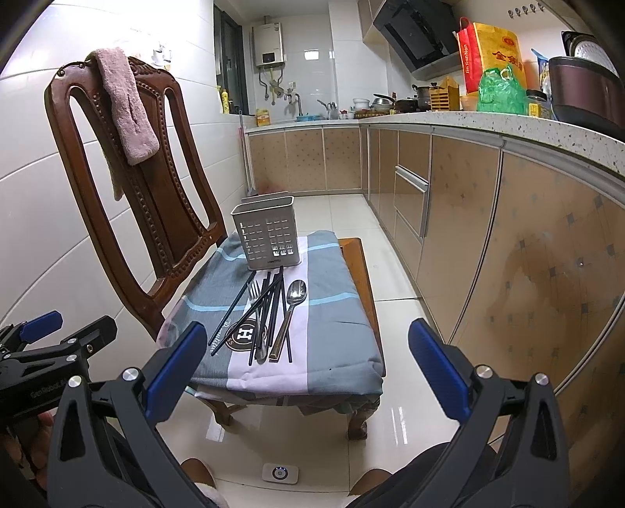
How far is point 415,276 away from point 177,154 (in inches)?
53.25

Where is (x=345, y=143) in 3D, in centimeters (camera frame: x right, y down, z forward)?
(35.9, -109.9, 221.1)

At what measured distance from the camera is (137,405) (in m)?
0.049

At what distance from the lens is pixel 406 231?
3.763ft

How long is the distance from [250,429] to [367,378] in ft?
1.717

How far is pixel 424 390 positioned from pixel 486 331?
0.302 m

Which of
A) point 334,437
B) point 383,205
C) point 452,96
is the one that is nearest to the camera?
point 334,437

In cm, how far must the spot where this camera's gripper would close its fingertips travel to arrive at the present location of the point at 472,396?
9.1

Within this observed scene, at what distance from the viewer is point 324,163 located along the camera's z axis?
7.661 ft

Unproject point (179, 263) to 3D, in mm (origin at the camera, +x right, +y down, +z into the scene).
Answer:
(-282, 21, 468)

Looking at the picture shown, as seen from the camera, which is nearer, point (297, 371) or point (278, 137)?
point (297, 371)

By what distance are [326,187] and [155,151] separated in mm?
2191

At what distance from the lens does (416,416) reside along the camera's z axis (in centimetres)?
56.2

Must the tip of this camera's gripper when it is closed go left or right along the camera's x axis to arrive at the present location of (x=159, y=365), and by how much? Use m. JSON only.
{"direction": "left", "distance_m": 0.059}

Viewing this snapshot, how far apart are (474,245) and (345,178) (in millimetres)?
1999

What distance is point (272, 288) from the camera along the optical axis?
0.521 metres

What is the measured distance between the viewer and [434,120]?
645 mm

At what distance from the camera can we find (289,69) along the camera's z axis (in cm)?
221.4

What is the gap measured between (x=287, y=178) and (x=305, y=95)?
106.0 centimetres

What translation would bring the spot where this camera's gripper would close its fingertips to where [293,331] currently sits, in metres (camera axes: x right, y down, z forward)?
(-0.029, 0.098, 0.272)

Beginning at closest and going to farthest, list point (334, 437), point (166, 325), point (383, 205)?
1. point (166, 325)
2. point (334, 437)
3. point (383, 205)

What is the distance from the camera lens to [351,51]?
72.26 inches

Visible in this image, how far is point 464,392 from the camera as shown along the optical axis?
0.060 metres

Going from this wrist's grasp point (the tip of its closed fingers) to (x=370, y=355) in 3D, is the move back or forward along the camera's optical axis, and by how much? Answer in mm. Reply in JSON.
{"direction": "forward", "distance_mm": 199}

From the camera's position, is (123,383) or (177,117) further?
(177,117)

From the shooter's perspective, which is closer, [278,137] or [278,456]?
[278,456]

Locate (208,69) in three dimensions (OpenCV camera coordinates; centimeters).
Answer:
(-72.5, -131.9, 123.7)
